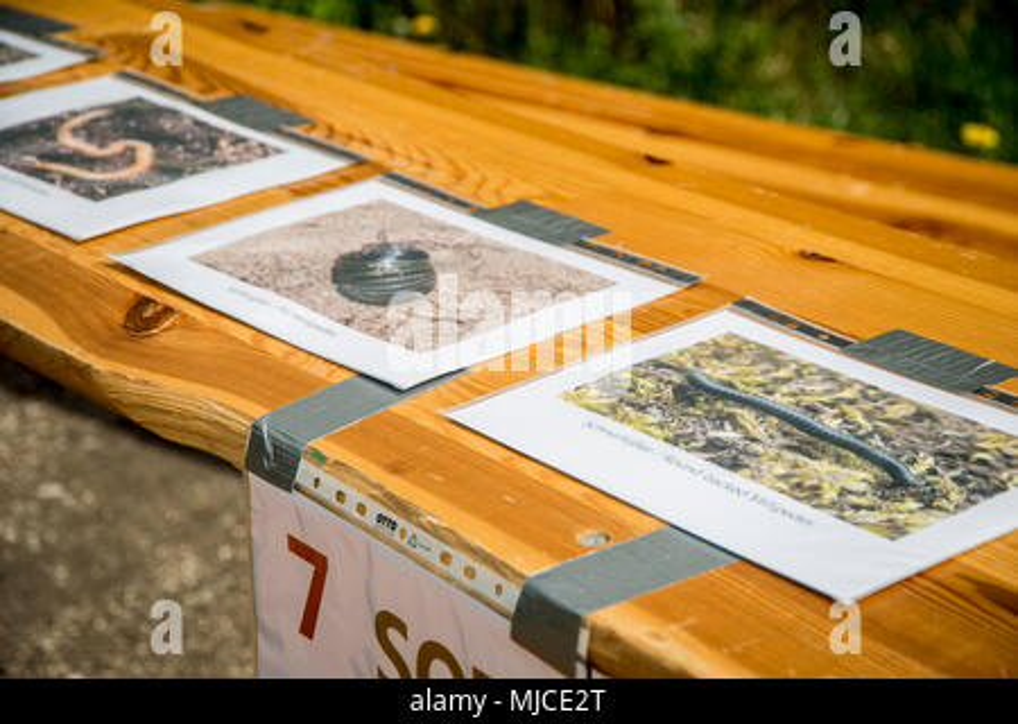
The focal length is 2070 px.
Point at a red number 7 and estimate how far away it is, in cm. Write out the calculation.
Pixel: (313, 584)
Edges: (306, 544), (313, 636)
Apparent span = √((313 - 306)² + (636 - 544)²) = 92 px
Actual span ≈ 5.3 cm
Depth = focal length · actual span / apparent span = 2070 · 5.3 / 92 = 119.2 cm
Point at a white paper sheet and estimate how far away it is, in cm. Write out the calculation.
Pixel: (369, 335)
Edges: (121, 259), (673, 290)
Apparent span = √((673 - 121)² + (290 - 259)²) = 553 px
Actual span ≈ 33.4 cm
Depth = focal length · actual span / apparent span = 2070 · 33.4 / 553 = 125.0 cm
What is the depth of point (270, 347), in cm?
118.5
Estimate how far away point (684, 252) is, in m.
1.31
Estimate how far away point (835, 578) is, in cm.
99.7
